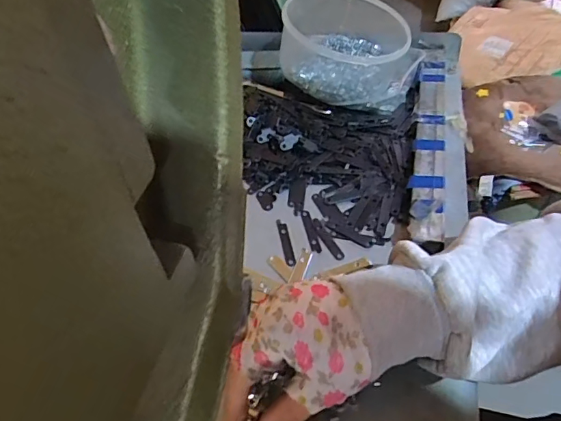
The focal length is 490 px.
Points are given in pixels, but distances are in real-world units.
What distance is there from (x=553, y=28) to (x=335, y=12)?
1.57 metres

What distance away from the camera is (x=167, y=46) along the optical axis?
0.484 feet

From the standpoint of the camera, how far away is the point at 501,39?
6.036 ft

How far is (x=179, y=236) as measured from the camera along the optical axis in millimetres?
157

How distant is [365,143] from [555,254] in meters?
0.25

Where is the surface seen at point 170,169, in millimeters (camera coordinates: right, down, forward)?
(-35, -13, 156)

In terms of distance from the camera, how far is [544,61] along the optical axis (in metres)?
1.74

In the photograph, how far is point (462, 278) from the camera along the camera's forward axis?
0.984 ft

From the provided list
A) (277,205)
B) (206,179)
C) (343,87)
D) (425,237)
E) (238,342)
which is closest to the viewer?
(206,179)

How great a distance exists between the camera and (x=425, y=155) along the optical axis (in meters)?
0.48

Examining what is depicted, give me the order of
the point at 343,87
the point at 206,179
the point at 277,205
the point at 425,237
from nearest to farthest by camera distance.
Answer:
1. the point at 206,179
2. the point at 425,237
3. the point at 277,205
4. the point at 343,87

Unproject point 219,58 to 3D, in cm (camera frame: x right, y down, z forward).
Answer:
(-1.8, -4.5, 14.4)

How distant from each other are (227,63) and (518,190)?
0.90m

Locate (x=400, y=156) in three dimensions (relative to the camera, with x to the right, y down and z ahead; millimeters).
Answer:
(124, -55, 500)

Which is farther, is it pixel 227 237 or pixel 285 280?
pixel 285 280

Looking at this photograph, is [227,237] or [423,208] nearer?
[227,237]

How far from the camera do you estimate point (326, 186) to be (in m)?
0.49

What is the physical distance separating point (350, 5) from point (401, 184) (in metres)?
0.27

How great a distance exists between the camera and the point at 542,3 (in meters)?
1.91

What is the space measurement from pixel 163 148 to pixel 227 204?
2.7 centimetres

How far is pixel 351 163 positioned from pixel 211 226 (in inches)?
14.48

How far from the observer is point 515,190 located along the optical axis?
3.015 feet

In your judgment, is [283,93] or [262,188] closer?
[262,188]
